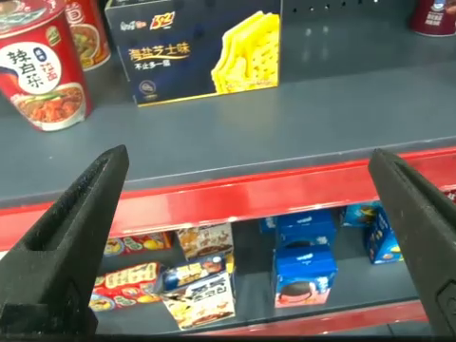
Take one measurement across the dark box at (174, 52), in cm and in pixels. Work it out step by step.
Physical size ≈ 15.6 cm
Endpoints: (119, 52), (278, 52)
Size in pixels = 278 - 119 = 159 px
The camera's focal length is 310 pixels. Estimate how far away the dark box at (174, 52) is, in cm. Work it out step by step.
Depth = focal length × physical size / size in pixels = 310 × 15.6 / 159 = 30.4 cm
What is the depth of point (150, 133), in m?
0.307
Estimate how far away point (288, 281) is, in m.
0.509
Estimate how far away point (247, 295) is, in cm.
59.6
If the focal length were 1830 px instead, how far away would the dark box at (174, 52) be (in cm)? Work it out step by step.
Depth = focal length × physical size / size in pixels = 1830 × 15.6 / 159 = 179.5 cm
